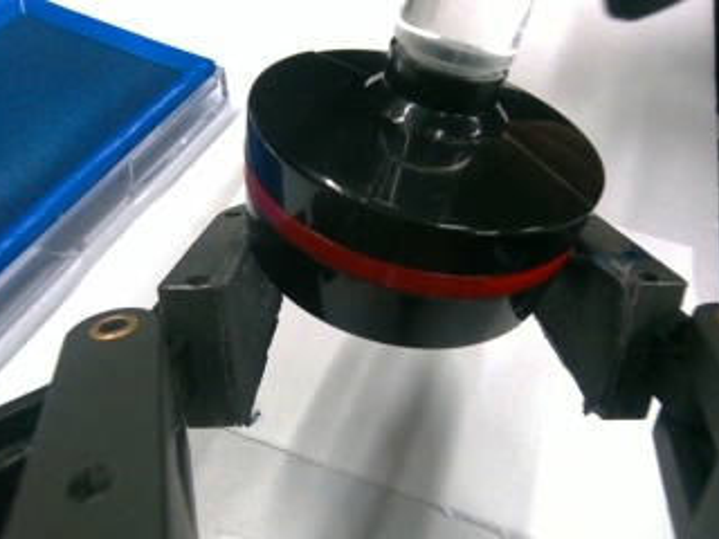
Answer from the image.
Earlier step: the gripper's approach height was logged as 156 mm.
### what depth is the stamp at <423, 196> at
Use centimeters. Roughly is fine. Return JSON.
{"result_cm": 6}

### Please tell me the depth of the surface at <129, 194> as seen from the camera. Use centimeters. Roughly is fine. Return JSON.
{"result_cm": 15}

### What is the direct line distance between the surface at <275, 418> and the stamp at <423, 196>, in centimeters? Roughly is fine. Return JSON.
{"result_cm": 8}

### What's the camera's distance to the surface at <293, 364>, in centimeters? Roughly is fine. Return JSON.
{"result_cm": 13}

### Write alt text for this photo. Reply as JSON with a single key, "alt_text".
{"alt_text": "A robot gripper holds a round black object with a red band above white paper, with a blue pad in a clear case to the left."}

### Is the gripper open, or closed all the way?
Open, around an object

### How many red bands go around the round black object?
One

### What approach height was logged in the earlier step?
156 mm

